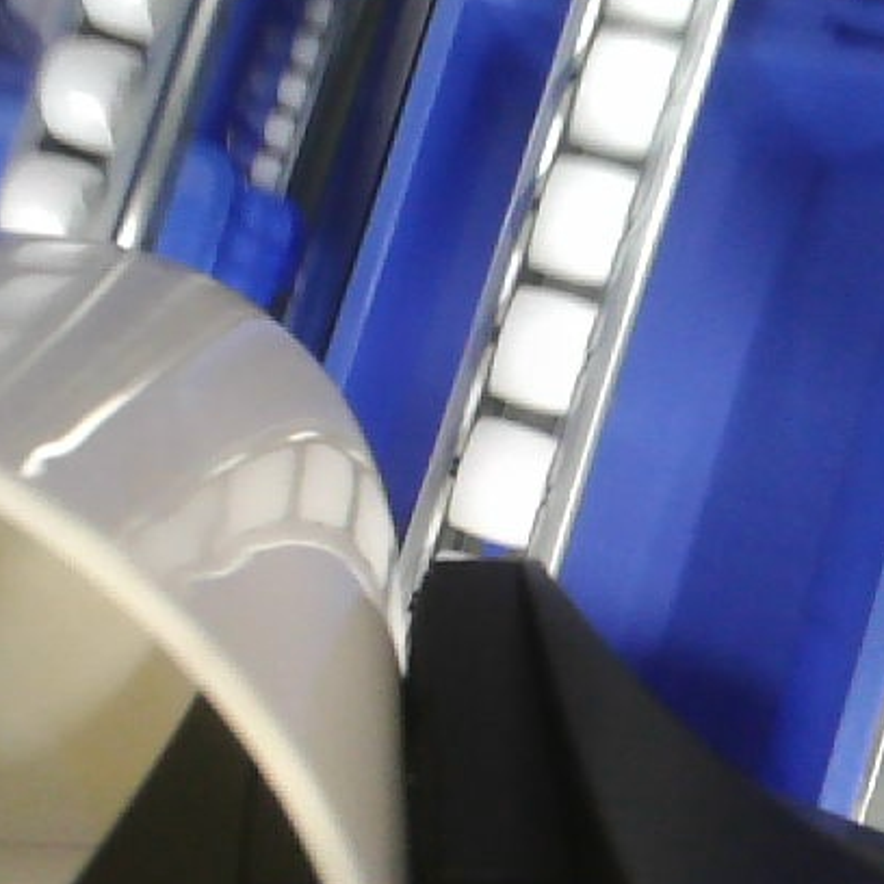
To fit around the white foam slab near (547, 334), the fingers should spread 2.3 centimeters.
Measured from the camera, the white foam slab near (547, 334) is 27.5 centimeters away.
